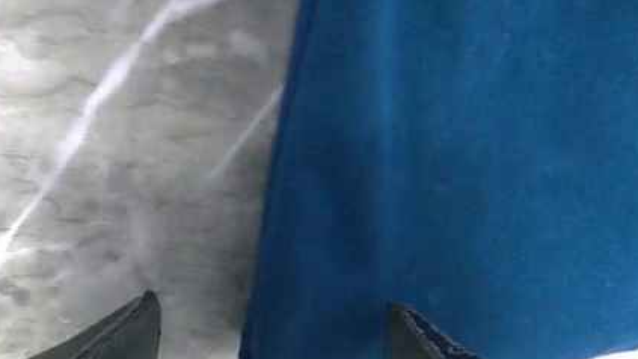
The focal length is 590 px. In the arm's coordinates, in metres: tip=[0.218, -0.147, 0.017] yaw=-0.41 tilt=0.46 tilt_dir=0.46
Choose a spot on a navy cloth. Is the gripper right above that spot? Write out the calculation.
Navy cloth: at (525, 154)
Where the gripper would land: (267, 306)
Offset right in the picture ≈ 0.068 m
Offset up in the picture ≈ 0.034 m
Picture right, in the arm's axes = (cos(yaw), sin(yaw)) = (cos(-0.41), sin(-0.41)) = (0.917, -0.399)
Picture up, in the arm's axes = (-sin(yaw), cos(yaw)) = (0.399, 0.917)
Move = offset right × picture right + offset up × picture up = 0.068 × (0.917, -0.399) + 0.034 × (0.399, 0.917) = (0.076, 0.004) m
Goal = tip + move = (0.218, -0.147) + (0.076, 0.004) = (0.294, -0.143) m
Length of the move = √(0.076² + 0.004²) = 0.076 m
Lined up (within 0.02 m)? 0.076 ≥ 0.02, so no
